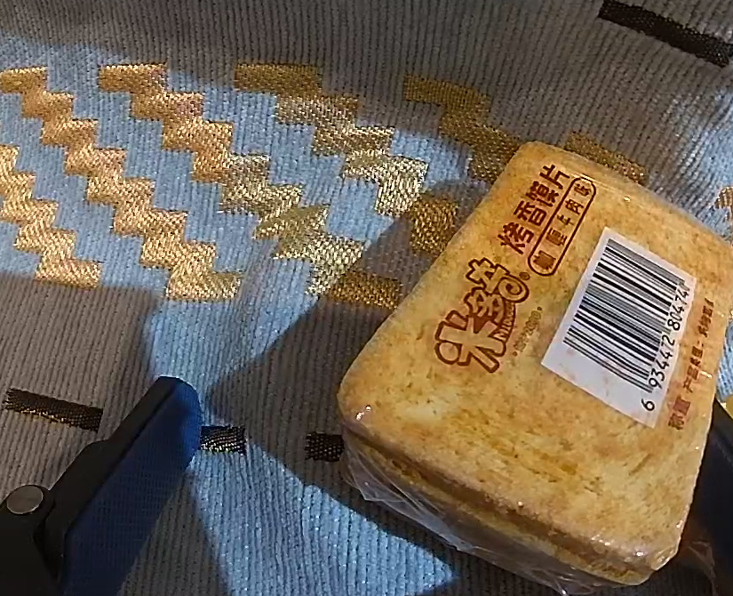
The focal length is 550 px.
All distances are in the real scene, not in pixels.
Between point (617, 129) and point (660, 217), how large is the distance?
0.78 inches

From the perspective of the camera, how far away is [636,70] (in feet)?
0.278

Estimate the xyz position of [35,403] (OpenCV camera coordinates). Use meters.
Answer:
(-0.077, 0.027, 0.110)

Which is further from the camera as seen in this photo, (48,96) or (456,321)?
(48,96)

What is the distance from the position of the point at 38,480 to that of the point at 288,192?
3.52 inches

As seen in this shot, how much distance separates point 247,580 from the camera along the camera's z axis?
0.315 feet

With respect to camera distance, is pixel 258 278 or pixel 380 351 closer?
pixel 380 351

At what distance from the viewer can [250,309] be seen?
117 millimetres

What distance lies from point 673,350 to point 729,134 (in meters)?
0.047

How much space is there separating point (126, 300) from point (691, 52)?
0.132m

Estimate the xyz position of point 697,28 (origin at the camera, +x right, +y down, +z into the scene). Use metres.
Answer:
(0.056, -0.045, 0.072)

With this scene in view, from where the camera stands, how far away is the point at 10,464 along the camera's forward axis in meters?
0.101

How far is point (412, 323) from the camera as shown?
0.080 meters

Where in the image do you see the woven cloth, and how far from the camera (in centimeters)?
[77,184], 12.8 centimeters

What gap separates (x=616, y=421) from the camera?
0.072 metres

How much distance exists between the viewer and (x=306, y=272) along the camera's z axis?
0.119 m

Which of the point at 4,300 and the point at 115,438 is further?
the point at 4,300

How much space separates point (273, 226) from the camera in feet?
0.407
